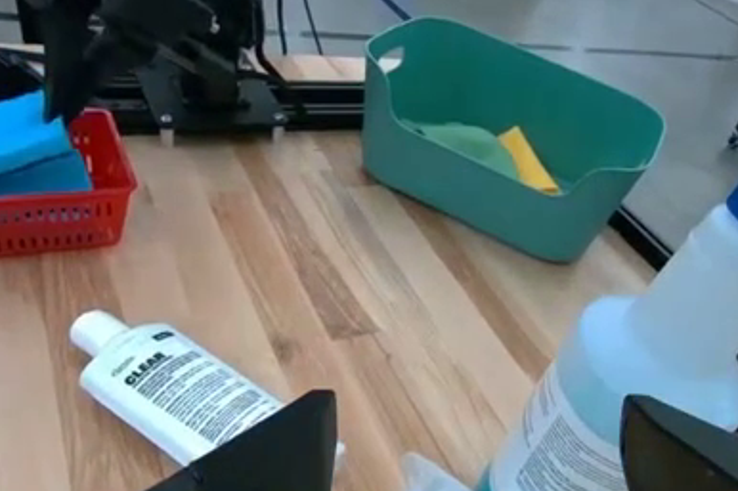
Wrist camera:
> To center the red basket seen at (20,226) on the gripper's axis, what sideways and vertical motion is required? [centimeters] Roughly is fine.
left: 28, then down: 4
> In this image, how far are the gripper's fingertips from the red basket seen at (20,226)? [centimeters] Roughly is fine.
42
